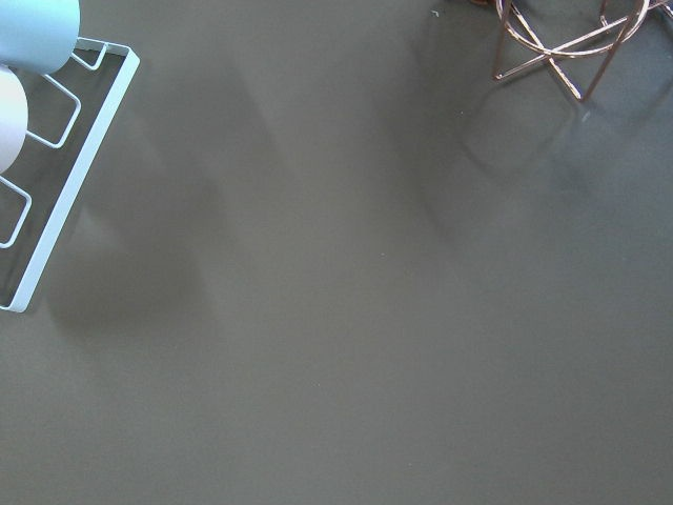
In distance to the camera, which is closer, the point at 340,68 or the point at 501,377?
the point at 501,377

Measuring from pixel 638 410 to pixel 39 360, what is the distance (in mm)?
393

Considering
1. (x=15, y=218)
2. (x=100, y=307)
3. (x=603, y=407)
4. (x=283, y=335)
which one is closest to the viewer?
(x=603, y=407)

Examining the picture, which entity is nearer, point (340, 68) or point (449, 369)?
point (449, 369)

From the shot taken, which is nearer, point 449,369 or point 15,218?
point 449,369

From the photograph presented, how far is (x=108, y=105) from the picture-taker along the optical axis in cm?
39.5

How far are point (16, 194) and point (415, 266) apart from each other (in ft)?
1.064

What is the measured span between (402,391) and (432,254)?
0.295 feet

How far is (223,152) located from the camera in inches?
14.64

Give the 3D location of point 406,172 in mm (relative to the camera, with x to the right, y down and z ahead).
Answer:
(48, -58, 340)

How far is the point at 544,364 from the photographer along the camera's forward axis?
0.954 ft

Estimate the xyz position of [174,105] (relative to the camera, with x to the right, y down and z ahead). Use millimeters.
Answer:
(-131, -120, 392)

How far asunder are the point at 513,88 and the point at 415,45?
8.0 centimetres

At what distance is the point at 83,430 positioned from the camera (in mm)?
332

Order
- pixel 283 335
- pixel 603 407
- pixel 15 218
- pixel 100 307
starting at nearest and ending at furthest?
pixel 603 407
pixel 283 335
pixel 100 307
pixel 15 218

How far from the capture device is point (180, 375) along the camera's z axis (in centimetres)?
33.0

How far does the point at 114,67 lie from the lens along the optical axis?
1.333ft

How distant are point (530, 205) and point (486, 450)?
0.507ft

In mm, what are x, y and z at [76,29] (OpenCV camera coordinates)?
(-163, -141, 304)

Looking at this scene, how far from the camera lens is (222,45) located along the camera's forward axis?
15.73 inches

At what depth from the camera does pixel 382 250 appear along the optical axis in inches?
12.90

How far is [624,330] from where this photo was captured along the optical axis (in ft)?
0.944

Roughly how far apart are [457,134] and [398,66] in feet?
0.236
